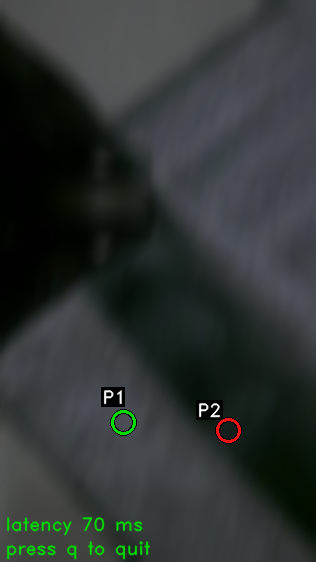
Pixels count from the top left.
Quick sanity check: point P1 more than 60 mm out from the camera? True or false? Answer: true
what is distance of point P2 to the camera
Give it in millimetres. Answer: 141
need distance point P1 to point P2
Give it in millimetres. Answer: 29
